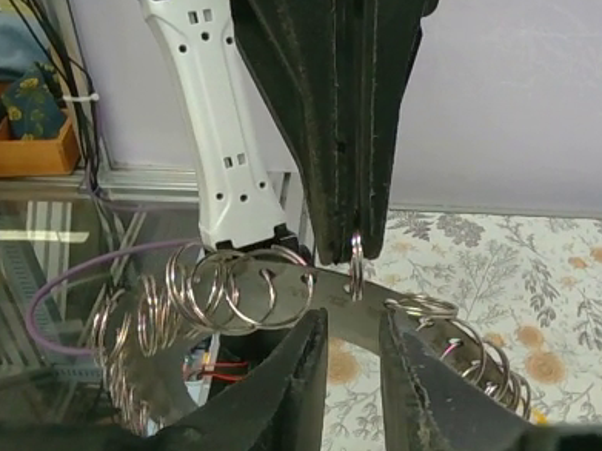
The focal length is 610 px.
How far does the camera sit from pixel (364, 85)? approx. 5.0in
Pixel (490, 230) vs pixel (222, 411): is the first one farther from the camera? yes
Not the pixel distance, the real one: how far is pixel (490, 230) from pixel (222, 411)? approx. 27.2in
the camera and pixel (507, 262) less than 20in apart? no
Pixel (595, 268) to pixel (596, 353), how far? approx. 5.3in
